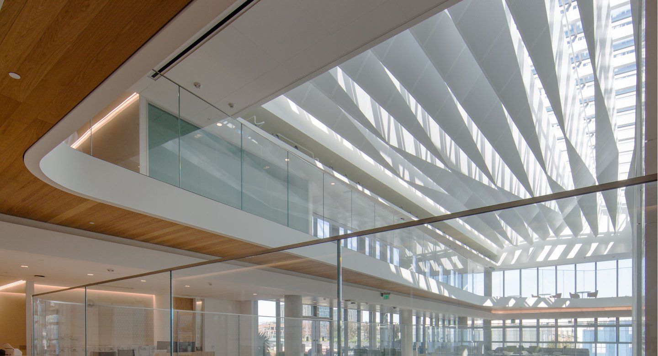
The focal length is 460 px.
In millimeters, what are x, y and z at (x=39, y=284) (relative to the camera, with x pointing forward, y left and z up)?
(13492, 8530, -3149)

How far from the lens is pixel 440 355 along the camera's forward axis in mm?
2391

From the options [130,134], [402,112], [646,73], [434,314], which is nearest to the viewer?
[434,314]

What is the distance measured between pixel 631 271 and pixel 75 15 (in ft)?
9.72

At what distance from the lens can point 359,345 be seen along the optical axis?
2.82 metres

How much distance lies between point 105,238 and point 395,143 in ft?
19.9

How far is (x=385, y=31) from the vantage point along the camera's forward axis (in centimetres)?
472

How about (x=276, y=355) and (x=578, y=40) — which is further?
(x=578, y=40)

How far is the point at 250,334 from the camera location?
12.0 feet

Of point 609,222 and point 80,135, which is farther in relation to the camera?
point 80,135

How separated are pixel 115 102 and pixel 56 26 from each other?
383 cm

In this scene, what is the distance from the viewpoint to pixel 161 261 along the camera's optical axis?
30.8ft

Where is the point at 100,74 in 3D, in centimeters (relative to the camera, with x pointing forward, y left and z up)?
(312, 156, 71)

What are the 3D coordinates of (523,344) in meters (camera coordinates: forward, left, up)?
(2.16, -0.92, -0.79)

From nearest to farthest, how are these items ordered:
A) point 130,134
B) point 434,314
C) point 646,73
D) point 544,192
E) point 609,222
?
point 609,222, point 434,314, point 646,73, point 130,134, point 544,192

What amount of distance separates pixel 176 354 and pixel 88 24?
320cm

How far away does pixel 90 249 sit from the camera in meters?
8.16

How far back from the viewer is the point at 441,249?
2.49 m

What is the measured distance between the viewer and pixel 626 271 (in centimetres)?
192

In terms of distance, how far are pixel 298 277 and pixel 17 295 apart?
697 inches

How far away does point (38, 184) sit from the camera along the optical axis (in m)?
5.67

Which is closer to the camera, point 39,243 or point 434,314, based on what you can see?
point 434,314

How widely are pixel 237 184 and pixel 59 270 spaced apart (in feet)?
15.7
